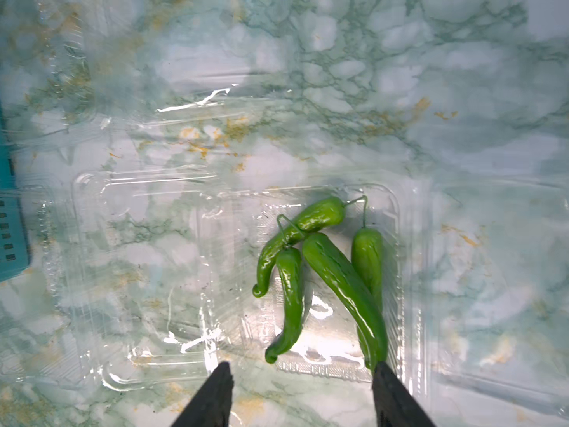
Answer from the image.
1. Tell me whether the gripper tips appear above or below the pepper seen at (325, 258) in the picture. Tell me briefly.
In the picture, the gripper tips are below the pepper seen at (325, 258).
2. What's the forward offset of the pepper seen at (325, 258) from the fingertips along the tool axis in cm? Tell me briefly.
Still 8.1 cm.
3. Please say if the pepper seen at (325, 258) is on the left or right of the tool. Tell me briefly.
Right!
